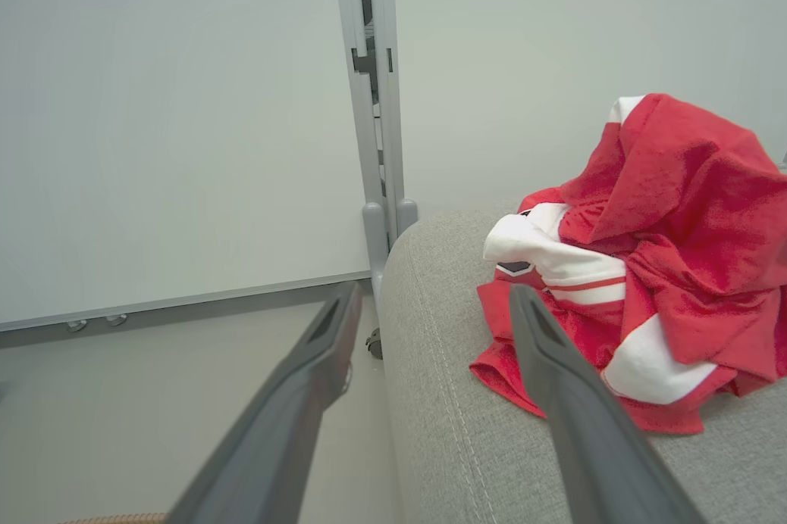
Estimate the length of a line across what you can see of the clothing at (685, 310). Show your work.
Actual size ≈ 19.2 cm
Endpoints: (534, 193), (775, 380)
Size in pixels = √((775 - 534)² + (380 - 193)²) = 305 px
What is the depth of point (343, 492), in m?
0.509
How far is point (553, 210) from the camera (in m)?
0.269
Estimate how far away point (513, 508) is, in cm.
18.9
